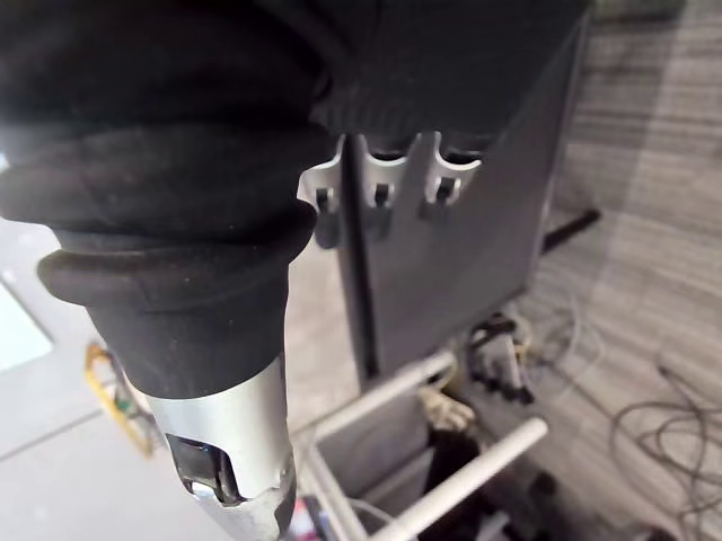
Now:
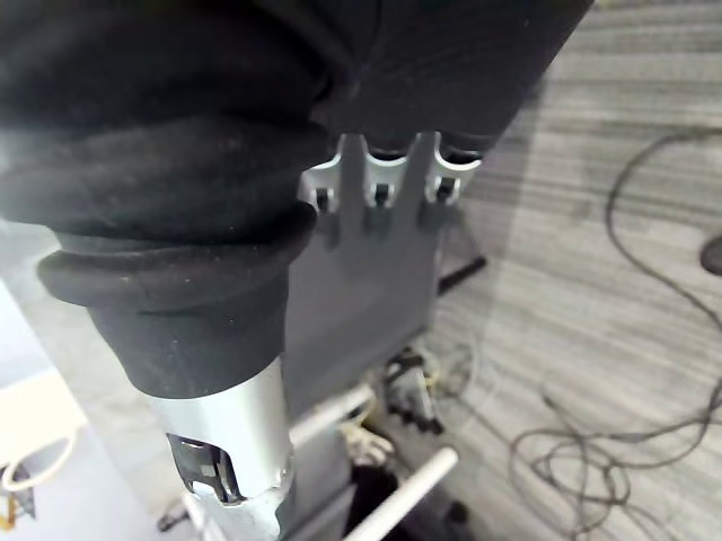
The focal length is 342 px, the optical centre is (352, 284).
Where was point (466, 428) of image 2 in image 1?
[561, 399]
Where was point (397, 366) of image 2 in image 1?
[483, 333]
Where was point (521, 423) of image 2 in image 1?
[628, 394]
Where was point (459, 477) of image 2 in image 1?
[549, 448]
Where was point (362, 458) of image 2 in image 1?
[441, 423]
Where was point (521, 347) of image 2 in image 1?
[636, 312]
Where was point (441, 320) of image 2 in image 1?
[540, 283]
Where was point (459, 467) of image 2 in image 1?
[549, 438]
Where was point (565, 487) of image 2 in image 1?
[676, 464]
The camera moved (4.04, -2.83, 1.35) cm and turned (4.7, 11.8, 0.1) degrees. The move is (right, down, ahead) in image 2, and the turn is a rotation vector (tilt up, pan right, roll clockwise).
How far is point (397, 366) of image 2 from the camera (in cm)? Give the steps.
Match in image 1: (483, 333)
Lens distortion: small
Without the rotation = (483, 333) rotated by (-4.7, -11.8, -0.1) degrees = (409, 358)
Parallax in x = 409 - 397 = 12 px
Pixels from centre = 409 - 352 = 57 px
Depth = (focal length * move right - pixels from centre * move ahead) / parallax = (342 * 4.04 - 57 * 1.35) / 12 = (1381.68 - 76.95) / 12 = 1304.73 / 12 = 108.7 cm
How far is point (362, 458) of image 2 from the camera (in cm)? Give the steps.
Match in image 1: (441, 423)
Lens distortion: small
Without the rotation = (441, 423) rotated by (-4.7, -11.8, -0.1) degrees = (371, 452)
Parallax in x = 371 - 362 = 9 px, too small to triangulate
Estimated depth ≈ 134.2 cm
